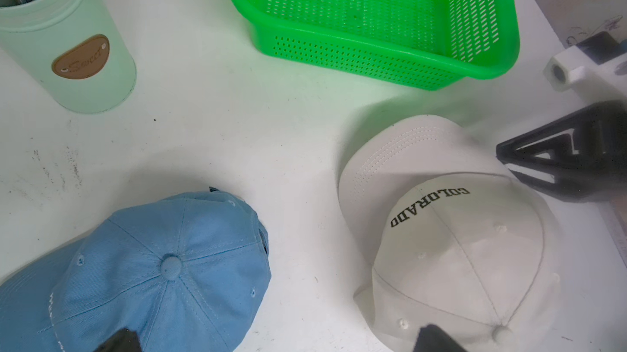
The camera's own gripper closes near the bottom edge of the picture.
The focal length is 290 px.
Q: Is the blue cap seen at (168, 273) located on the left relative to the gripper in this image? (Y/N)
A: Y
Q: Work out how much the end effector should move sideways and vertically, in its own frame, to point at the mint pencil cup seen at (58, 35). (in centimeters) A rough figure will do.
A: left by 19 cm / up by 8 cm
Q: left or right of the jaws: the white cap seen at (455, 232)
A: right
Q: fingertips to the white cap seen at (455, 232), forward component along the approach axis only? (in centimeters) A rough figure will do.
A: ~13 cm
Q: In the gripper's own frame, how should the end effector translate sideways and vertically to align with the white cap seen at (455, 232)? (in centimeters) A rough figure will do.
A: right by 15 cm / down by 6 cm
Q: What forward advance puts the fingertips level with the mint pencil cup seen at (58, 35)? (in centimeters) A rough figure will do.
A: ~22 cm
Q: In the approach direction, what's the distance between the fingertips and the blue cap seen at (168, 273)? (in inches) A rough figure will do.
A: ~4 in
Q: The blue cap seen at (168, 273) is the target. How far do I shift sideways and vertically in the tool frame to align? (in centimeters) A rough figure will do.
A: left by 8 cm / down by 7 cm
